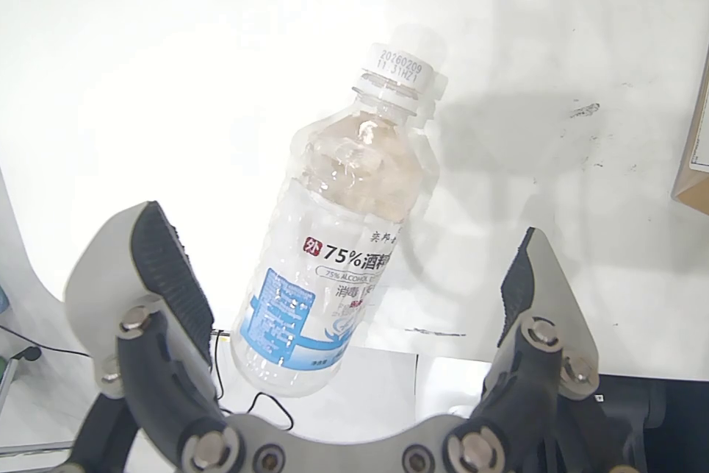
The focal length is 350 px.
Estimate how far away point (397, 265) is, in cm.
21.3
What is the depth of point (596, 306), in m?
0.186
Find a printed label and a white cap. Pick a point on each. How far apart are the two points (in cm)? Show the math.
Printed label: at (325, 258), depth ≈ 15.1 cm
White cap: at (407, 77), depth ≈ 14.0 cm
Difference in the image plane ≈ 8.1 cm
Depth difference = 15.1 − 14.0 = 1.1 cm
Distance = √(difference in the image plane² + depth difference²) = √(8.1² + 1.1²) = 8.2 cm
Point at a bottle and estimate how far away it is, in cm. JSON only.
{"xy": [351, 187], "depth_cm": 14.6}
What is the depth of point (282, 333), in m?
0.164
